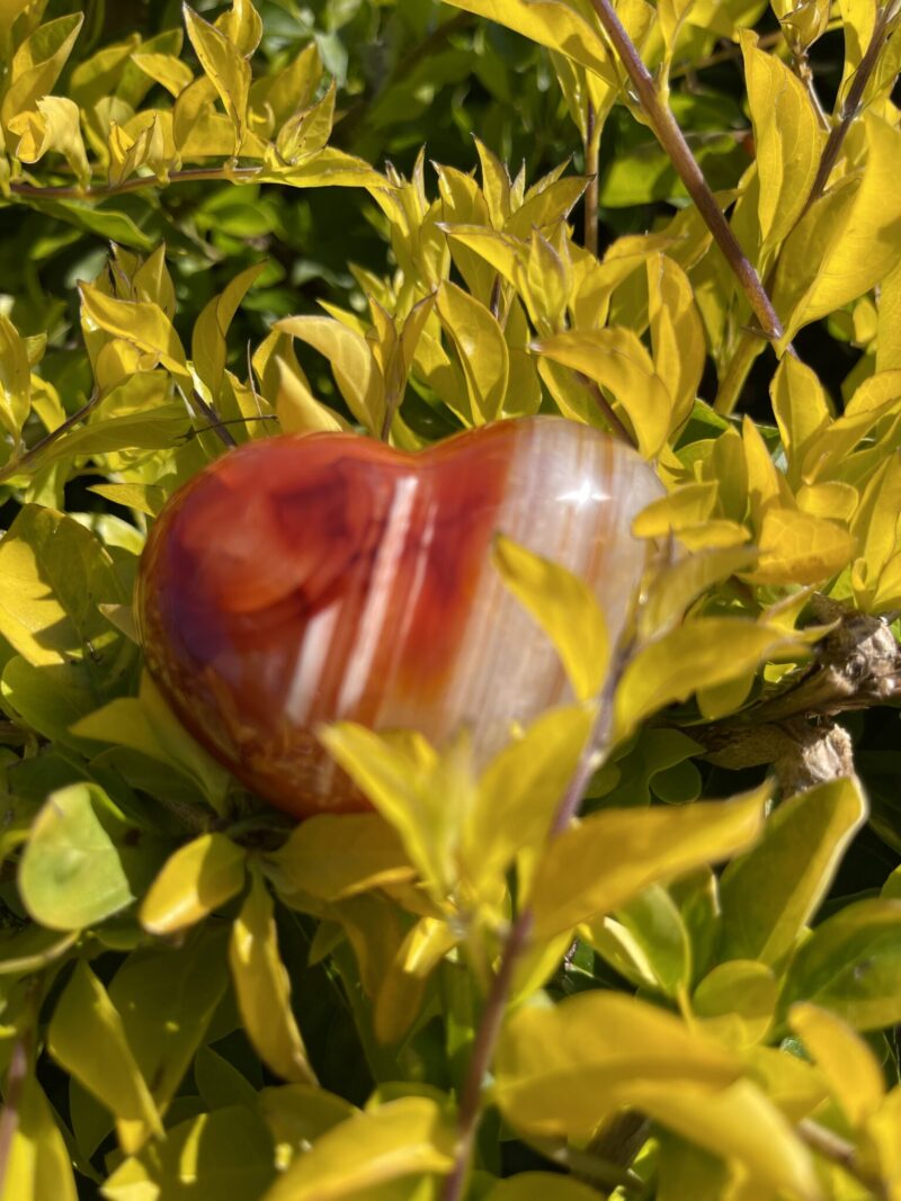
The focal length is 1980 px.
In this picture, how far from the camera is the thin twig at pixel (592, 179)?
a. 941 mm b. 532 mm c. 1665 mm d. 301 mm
d. 301 mm
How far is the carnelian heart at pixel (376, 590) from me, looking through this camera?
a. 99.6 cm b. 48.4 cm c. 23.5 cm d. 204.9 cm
c. 23.5 cm
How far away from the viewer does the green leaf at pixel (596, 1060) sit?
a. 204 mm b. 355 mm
a. 204 mm
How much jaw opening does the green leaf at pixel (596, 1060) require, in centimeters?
1.5 cm
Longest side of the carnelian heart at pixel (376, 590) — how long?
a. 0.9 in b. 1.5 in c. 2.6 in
c. 2.6 in
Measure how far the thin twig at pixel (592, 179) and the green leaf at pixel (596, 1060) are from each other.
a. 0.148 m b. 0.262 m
a. 0.148 m
